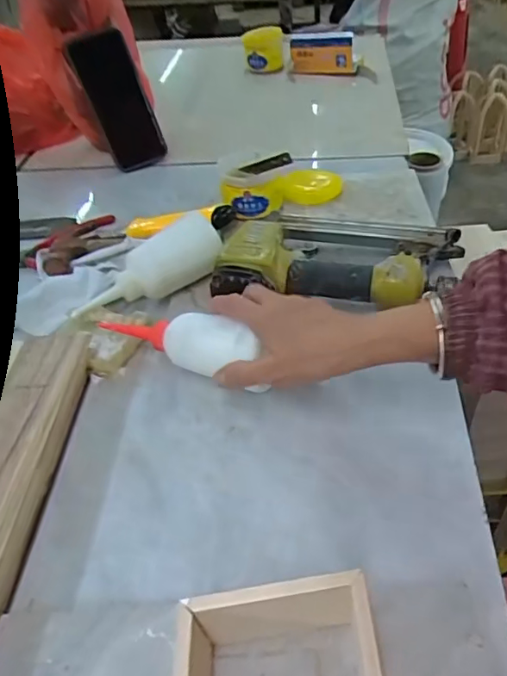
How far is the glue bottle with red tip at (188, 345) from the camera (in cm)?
45.6
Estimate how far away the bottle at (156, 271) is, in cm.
52.6
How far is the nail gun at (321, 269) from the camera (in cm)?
52.3
